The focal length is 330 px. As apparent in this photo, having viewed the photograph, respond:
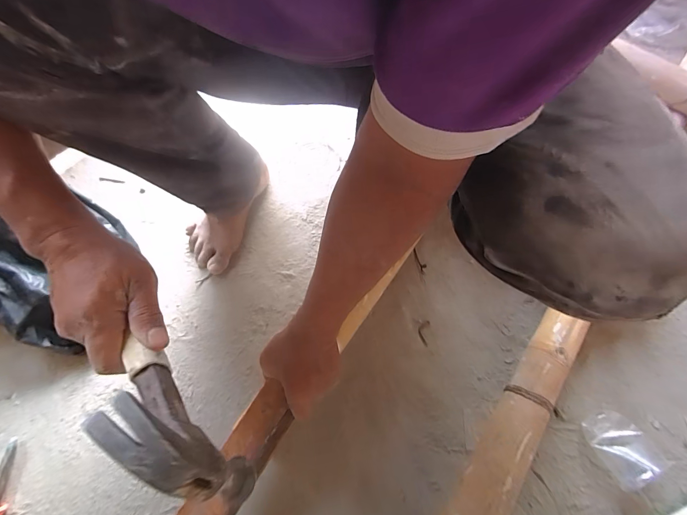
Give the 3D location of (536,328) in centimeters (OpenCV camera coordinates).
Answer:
(30.6, 11.3, 54.3)

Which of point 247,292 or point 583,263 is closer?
point 583,263

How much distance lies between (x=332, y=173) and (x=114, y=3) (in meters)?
0.471

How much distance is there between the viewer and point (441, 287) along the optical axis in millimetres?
580

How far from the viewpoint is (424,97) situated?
0.556 feet

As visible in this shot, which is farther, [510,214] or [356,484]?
[356,484]

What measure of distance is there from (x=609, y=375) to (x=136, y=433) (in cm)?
62.4

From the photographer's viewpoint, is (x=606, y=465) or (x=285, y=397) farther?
(x=606, y=465)

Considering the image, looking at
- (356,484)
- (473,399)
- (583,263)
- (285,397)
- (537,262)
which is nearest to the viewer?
(583,263)

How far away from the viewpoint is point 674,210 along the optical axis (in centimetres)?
20.6

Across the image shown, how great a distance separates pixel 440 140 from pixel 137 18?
8.64 inches

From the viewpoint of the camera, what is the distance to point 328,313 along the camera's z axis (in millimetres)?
350

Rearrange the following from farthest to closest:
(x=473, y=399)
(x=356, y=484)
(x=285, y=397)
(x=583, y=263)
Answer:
(x=473, y=399) → (x=356, y=484) → (x=285, y=397) → (x=583, y=263)

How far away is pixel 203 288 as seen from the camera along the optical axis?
1.817 ft

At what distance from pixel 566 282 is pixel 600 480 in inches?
16.16

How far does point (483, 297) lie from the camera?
0.574 m

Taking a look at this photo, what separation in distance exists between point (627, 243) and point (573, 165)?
61 mm

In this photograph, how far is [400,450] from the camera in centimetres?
47.8

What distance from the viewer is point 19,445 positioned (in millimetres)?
451

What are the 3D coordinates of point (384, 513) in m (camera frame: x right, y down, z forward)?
(0.053, 0.339, 0.447)

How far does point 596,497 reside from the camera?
0.463 metres

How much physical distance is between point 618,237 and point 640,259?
17 millimetres

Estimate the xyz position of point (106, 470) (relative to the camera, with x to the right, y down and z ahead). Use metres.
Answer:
(-0.332, 0.297, 0.453)
